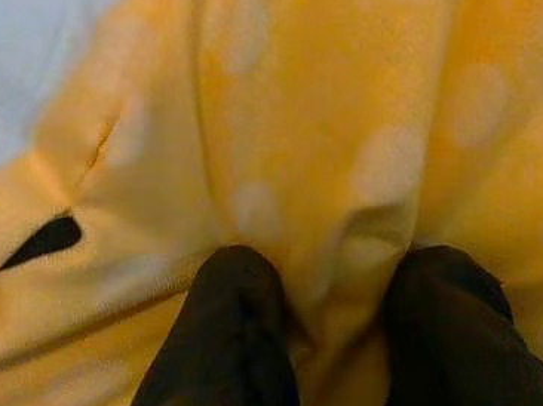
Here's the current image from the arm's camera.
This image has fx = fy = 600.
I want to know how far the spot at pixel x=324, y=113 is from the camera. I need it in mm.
83
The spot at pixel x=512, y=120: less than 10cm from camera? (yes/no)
Yes.
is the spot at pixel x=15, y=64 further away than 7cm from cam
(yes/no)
Yes.
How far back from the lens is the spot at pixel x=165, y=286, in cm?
9.4
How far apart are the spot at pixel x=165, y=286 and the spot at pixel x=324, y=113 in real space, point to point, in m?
0.037
